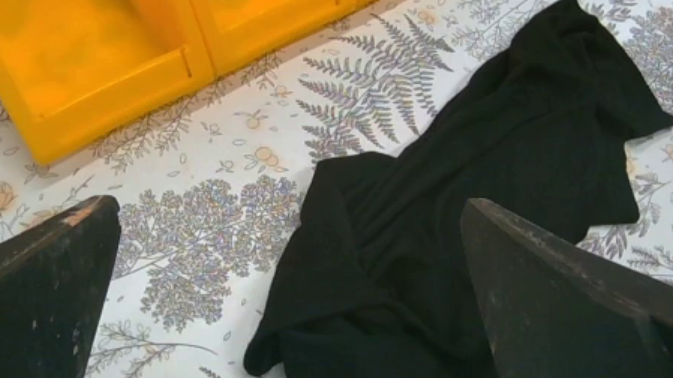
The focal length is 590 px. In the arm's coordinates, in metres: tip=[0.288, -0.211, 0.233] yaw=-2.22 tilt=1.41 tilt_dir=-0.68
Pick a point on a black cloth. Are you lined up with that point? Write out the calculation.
Black cloth: pixel (372, 326)
Where the gripper would land if lowered straight down: (230, 361)
Error right in the image ≈ 0.069 m
Error up in the image ≈ 0.011 m
Image right, in the arm's axes = (cos(yaw), sin(yaw)) = (cos(-2.22), sin(-2.22)) = (-0.605, -0.797)
Image up, in the arm's axes = (-sin(yaw), cos(yaw)) = (0.797, -0.605)
Move = error right × image right + error up × image up = 0.069 × (-0.605, -0.797) + 0.011 × (0.797, -0.605) = (-0.033, -0.062) m
Goal = tip + move = (0.288, -0.211) + (-0.033, -0.062) = (0.255, -0.273) m
Length of the move = √((-0.033)² + (-0.062)²) = 0.070 m
Lined up (within 0.02 m)? 0.070 ≥ 0.02, so no
